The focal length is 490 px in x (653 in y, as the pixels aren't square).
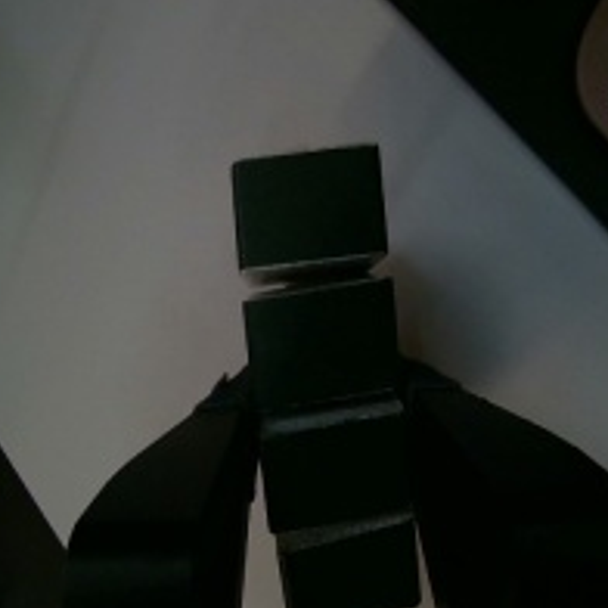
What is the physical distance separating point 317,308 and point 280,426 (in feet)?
0.069

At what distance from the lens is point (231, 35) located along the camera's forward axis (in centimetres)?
20.8

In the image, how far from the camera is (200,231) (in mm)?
224

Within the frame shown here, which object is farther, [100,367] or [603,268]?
[100,367]

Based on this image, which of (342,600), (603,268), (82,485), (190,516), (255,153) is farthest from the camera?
(82,485)

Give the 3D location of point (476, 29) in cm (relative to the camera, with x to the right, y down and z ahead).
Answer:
(6.0, -7.2, 17.2)

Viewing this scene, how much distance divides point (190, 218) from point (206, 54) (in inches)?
2.13

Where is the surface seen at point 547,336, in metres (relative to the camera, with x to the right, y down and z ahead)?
(0.085, 0.009, 0.170)

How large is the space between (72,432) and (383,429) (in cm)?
22.0

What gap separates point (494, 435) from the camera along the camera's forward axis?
0.302 feet

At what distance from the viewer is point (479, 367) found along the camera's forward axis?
0.590 feet

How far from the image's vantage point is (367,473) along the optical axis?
0.107 metres

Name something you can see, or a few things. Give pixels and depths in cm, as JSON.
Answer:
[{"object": "roll", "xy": [321, 367], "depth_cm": 10.6}, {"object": "white cutting board", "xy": [122, 212], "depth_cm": 24.1}]

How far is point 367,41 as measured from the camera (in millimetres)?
185

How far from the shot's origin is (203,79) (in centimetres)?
21.6

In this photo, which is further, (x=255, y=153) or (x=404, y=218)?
(x=255, y=153)

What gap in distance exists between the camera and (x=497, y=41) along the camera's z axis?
0.169 m
